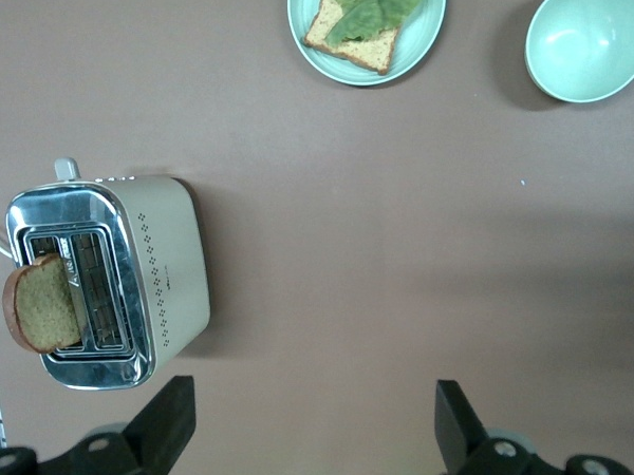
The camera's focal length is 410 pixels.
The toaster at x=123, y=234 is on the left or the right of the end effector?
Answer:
left
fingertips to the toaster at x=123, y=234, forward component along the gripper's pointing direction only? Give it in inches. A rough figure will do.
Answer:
approximately 11 in
